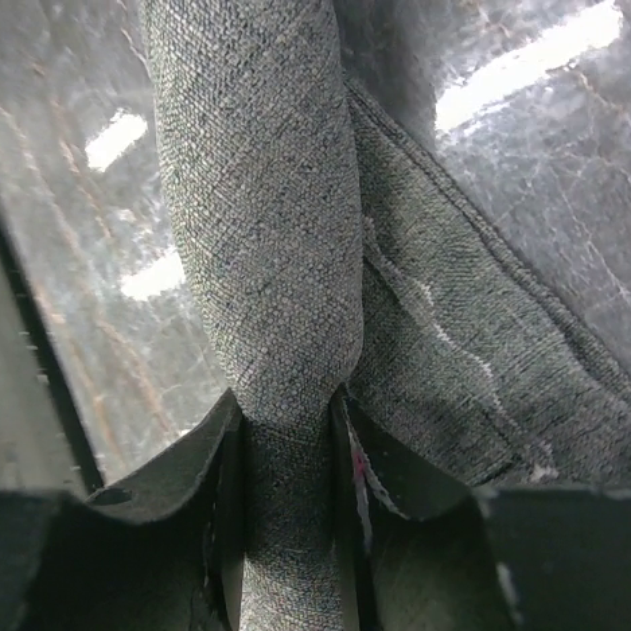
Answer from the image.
Operator: What is the lateral distance, with direction, from the gripper tips to the cloth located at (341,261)? Don't use digits.
Robot: right one centimetre
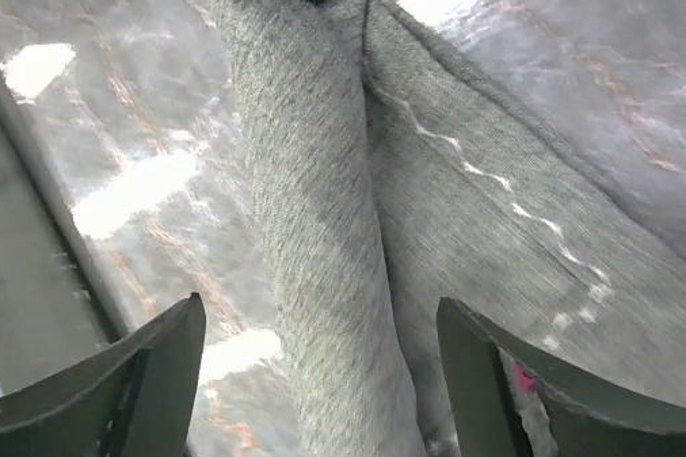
Operator: What is the lateral distance, with direction, from the gripper tips to the cloth located at (408,187)? Don't use digits.
Robot: right three centimetres
